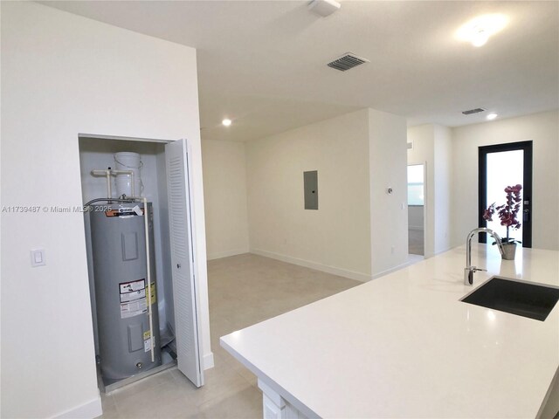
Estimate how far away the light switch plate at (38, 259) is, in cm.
184.4
